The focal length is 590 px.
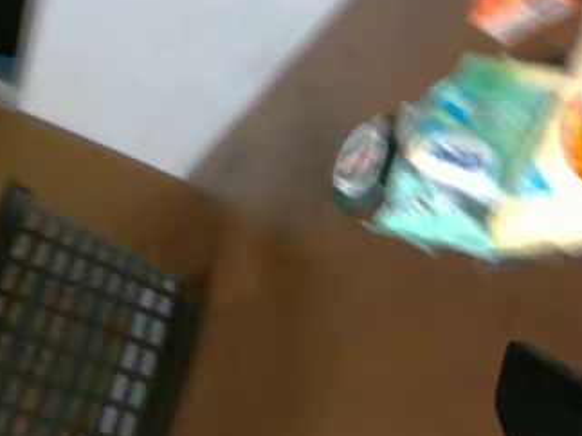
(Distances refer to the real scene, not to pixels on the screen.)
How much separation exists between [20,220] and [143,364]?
0.707ft

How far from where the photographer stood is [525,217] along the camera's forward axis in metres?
0.264

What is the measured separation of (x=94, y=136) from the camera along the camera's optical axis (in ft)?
3.543

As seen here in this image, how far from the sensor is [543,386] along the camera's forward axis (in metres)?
0.091

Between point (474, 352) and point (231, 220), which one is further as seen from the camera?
point (231, 220)

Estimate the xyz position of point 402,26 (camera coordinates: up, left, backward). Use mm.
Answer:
(170, -96, -535)

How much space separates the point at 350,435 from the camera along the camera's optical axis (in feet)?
1.243

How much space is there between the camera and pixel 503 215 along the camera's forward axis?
11.17 inches

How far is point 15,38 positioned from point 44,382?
1.970ft

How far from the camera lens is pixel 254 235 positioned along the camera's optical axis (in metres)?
0.666

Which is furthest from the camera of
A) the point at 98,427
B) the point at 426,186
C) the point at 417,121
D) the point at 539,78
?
the point at 98,427

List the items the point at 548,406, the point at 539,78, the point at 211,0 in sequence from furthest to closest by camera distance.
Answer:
1. the point at 211,0
2. the point at 539,78
3. the point at 548,406

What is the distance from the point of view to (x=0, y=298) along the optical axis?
57.8 centimetres

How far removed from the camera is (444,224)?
0.336 m

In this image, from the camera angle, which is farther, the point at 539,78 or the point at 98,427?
the point at 98,427

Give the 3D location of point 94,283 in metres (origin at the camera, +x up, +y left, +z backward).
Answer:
(-0.076, 0.224, -0.643)

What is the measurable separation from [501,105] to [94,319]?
0.488 meters

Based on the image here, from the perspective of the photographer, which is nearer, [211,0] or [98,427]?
[98,427]

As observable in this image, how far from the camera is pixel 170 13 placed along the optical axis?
2.506ft

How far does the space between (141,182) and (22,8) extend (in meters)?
0.401

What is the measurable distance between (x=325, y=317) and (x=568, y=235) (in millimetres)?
243

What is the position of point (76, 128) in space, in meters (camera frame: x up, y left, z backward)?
(0.171, 0.411, -1.067)

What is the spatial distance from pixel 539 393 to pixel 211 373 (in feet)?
1.821
